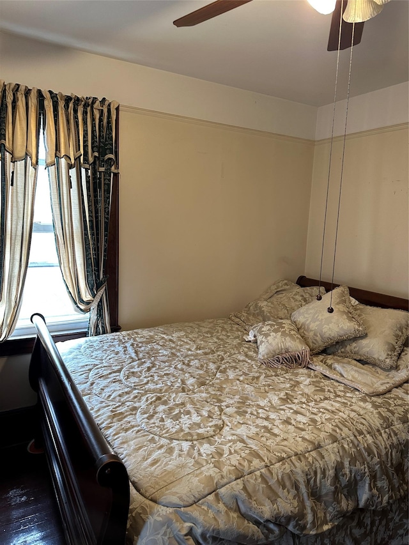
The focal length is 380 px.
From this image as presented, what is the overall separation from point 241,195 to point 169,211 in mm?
713

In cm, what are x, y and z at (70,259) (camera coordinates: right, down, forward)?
(-92, -9, 260)

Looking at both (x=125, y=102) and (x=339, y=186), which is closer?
(x=125, y=102)

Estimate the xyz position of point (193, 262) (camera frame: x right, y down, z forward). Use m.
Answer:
(-0.09, -0.09, 3.21)

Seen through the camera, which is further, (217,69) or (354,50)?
(217,69)

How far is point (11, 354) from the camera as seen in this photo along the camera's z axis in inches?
101

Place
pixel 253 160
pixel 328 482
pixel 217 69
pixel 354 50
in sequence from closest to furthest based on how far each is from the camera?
pixel 328 482, pixel 354 50, pixel 217 69, pixel 253 160

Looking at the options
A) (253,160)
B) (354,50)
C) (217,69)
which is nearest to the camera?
(354,50)

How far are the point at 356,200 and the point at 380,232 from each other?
36 cm

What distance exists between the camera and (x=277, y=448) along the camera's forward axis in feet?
4.90

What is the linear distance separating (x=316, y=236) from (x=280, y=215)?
16.1 inches

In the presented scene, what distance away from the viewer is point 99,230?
2674mm

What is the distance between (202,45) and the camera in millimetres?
2346

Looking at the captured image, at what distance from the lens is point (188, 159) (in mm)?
3061

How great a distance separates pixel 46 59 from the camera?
2428 mm

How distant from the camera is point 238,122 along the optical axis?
321 cm

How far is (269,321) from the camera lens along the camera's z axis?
8.59ft

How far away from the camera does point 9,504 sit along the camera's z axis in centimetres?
206

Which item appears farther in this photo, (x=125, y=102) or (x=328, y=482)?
(x=125, y=102)

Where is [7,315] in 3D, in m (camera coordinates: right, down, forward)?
(-1.27, 0.28, 2.46)

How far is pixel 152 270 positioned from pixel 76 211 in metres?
0.75

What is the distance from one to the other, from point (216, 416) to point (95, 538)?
68 centimetres

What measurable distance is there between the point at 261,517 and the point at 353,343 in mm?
1417
